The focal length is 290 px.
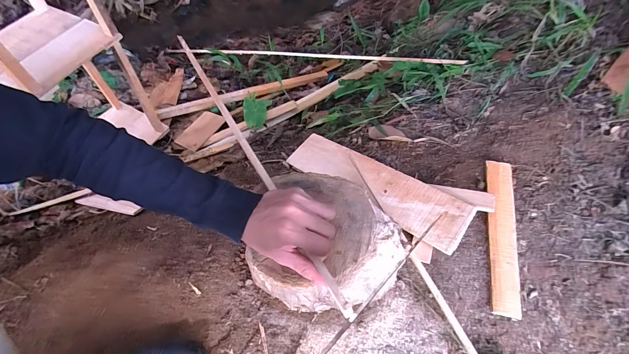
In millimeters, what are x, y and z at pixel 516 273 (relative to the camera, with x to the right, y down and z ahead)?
(340, 163, 492)

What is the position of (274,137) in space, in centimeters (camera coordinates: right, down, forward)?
(-11.6, -11.6, 84.6)

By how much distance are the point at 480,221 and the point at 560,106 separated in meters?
0.315

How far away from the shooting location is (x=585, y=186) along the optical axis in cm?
55.8

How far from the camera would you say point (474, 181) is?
58.2 cm

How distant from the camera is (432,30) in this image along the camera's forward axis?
0.859m

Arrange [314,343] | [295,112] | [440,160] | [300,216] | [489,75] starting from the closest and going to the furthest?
[300,216] < [314,343] < [440,160] < [489,75] < [295,112]

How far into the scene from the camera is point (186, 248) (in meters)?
0.558

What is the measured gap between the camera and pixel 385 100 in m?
0.795

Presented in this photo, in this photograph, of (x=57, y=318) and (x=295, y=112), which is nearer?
(x=57, y=318)

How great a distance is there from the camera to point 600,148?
0.575 m

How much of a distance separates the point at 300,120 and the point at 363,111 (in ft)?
0.690

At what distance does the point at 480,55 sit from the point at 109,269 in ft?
3.075

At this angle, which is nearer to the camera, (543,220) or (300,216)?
(300,216)

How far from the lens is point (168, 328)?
0.484 m

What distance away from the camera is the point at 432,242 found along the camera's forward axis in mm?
501

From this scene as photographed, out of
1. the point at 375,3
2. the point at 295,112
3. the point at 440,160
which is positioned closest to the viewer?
the point at 440,160

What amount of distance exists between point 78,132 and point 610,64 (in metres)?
0.951

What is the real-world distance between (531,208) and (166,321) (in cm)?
68.7

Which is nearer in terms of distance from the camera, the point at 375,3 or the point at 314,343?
the point at 314,343

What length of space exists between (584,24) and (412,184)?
54.9 cm

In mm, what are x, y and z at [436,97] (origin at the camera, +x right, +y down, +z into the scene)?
(310, -202, 740)

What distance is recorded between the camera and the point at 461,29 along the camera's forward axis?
0.803 meters
